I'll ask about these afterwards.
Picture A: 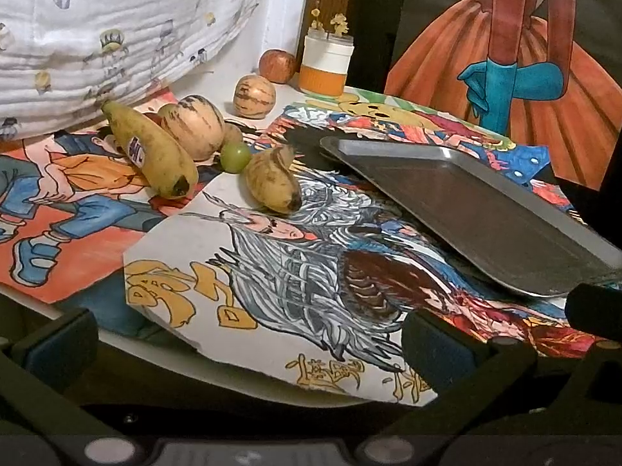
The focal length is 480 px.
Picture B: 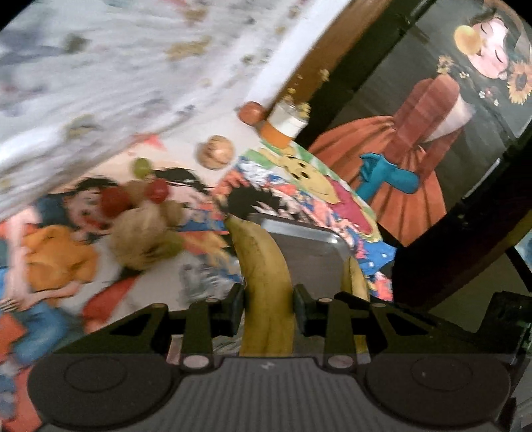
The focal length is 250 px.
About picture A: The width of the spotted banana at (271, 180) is 3.5 centimetres.
